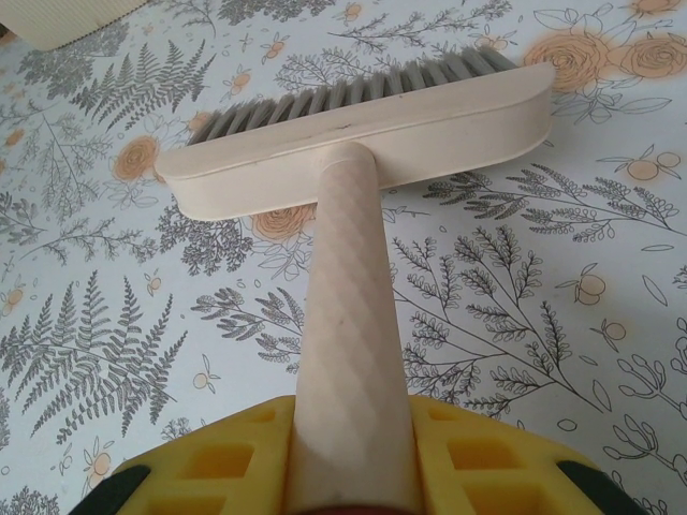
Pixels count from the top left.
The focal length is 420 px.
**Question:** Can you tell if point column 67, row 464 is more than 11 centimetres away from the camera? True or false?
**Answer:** True

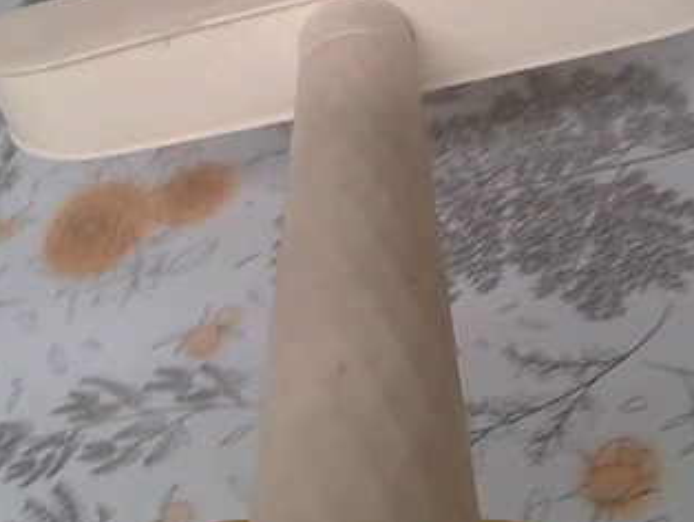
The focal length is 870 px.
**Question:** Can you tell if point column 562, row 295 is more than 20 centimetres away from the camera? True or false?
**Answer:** True

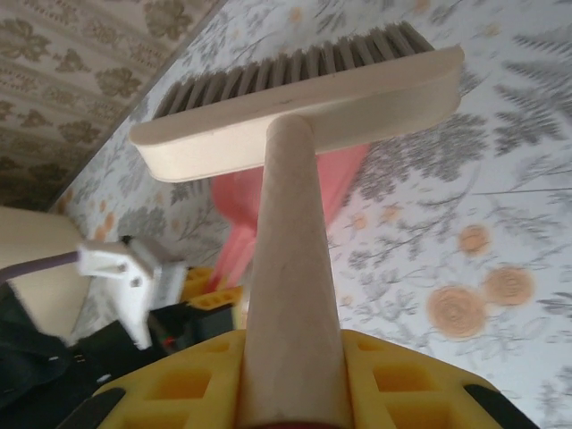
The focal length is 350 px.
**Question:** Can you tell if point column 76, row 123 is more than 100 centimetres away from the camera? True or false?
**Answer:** False

